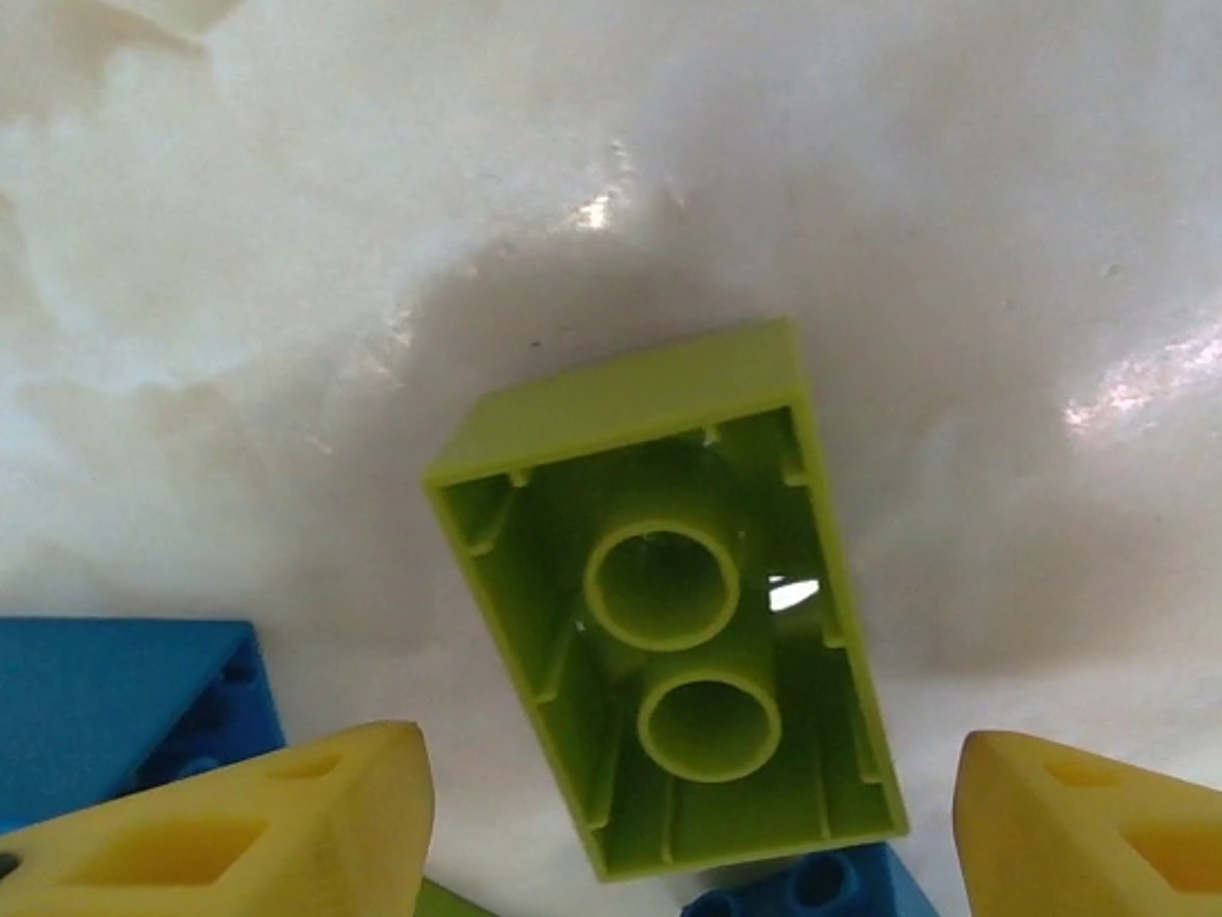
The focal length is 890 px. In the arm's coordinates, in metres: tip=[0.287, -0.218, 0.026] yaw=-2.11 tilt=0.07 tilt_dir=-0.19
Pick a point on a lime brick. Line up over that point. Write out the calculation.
Lime brick: pixel (669, 601)
Where the gripper would land: (694, 771)
Gap right in the image: about -0.002 m
Gap up in the image: about 0.023 m
Image right, in the arm's axes = (cos(yaw), sin(yaw)) = (cos(-2.11), sin(-2.11)) = (-0.513, -0.858)
Image up, in the arm's axes = (-sin(yaw), cos(yaw)) = (0.858, -0.513)
Move = gap right * image right + gap up * image up = -0.002 * (-0.513, -0.858) + 0.023 * (0.858, -0.513) = (0.021, -0.010) m
Target = tip + move = (0.287, -0.218) + (0.021, -0.010) = (0.308, -0.228) m
Length of the move = sqrt(0.021^2 + (-0.010)^2) = 0.023 m
Already lined up (within 0.02 m)? 0.023 >= 0.02, so no
